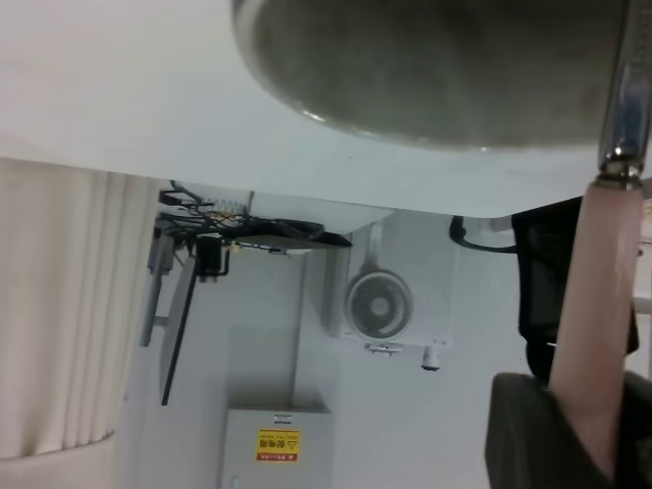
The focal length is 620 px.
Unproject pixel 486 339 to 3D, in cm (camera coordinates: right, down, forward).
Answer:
(75.5, 41.1, 284.5)

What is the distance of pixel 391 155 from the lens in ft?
1.62

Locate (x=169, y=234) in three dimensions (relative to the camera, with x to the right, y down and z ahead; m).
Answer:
(-0.438, -0.044, 1.792)

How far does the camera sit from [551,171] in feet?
1.64

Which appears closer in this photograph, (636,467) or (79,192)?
(636,467)

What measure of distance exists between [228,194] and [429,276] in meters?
1.65

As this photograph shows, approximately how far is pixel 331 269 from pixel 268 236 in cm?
115.8

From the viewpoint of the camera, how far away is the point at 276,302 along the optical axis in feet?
8.96

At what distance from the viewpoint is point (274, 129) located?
0.46m

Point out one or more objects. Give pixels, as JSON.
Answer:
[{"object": "pink spoon", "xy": [604, 295]}]

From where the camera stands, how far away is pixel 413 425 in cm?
276.7

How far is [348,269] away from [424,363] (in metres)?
0.57

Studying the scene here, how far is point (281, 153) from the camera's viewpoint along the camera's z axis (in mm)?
522

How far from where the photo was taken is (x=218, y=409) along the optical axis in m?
2.65

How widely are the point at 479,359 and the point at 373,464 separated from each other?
669mm

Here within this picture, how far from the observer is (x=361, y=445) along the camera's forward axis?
2725 mm

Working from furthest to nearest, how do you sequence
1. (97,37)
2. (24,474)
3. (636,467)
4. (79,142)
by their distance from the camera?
(24,474), (79,142), (97,37), (636,467)

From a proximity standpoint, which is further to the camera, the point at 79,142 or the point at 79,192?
the point at 79,192
